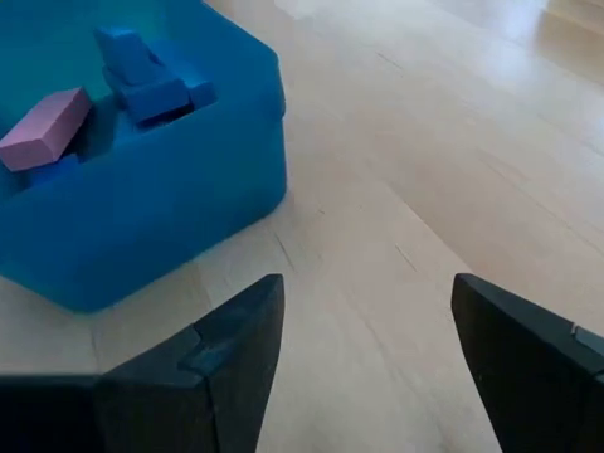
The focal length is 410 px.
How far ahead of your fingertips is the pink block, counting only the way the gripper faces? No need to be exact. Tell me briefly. 111 mm from the fingertips.
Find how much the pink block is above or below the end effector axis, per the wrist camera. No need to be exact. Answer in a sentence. Shift 31 mm up to line up.
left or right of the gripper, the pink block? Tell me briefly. From what I can see, left.
